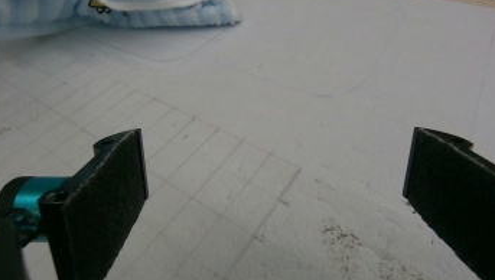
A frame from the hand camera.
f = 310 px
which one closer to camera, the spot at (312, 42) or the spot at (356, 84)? the spot at (356, 84)
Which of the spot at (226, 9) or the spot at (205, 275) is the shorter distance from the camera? the spot at (205, 275)
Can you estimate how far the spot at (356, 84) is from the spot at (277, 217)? ~12.0 cm
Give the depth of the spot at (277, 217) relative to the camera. ~15.6 cm
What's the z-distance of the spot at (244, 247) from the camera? ~14.6 cm
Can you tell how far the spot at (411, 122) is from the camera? ~19.6 cm
